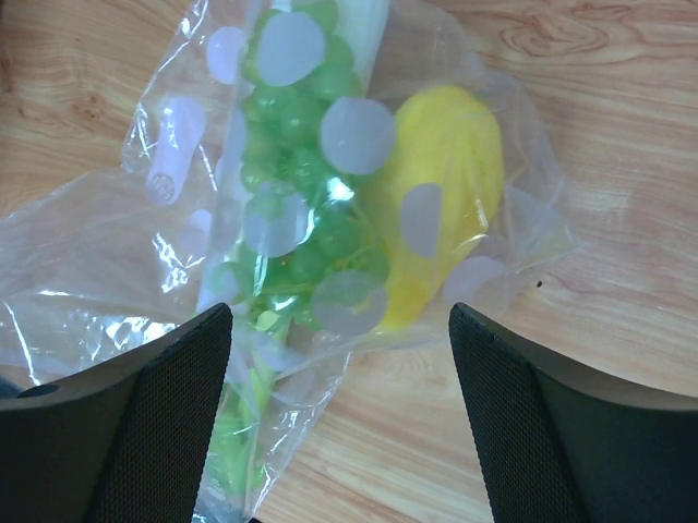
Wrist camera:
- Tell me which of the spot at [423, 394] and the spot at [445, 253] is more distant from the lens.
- The spot at [423, 394]
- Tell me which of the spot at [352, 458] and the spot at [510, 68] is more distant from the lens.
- The spot at [352, 458]
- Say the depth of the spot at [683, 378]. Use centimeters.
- 20.4 centimeters
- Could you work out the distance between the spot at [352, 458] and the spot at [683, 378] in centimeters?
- 19.3 centimeters
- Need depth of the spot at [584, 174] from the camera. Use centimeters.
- 20.1 centimeters
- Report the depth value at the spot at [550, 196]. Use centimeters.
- 20.7 centimeters
